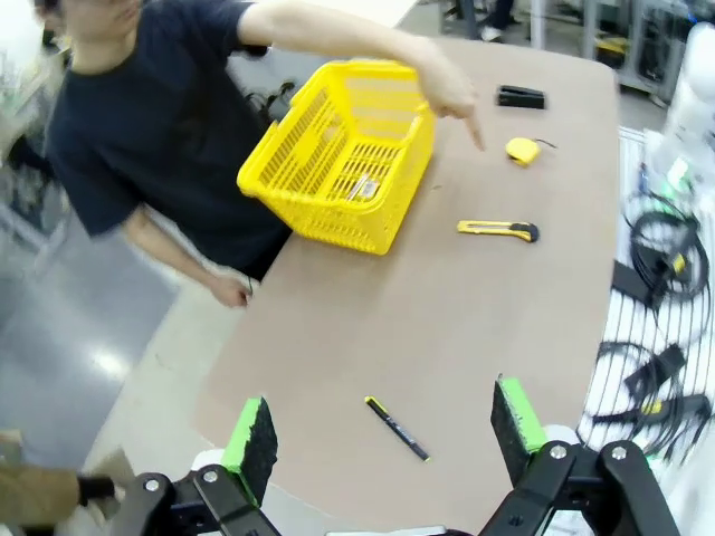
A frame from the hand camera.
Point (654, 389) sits 60.6 cm from the camera.
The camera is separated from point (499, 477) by 50.9 cm.
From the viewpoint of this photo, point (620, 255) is 77.3 cm away.
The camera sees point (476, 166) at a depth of 77.1 cm.
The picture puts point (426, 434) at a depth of 56.1 cm.
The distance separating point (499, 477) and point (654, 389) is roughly 37.7 cm.
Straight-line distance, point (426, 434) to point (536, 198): 47.6 cm.
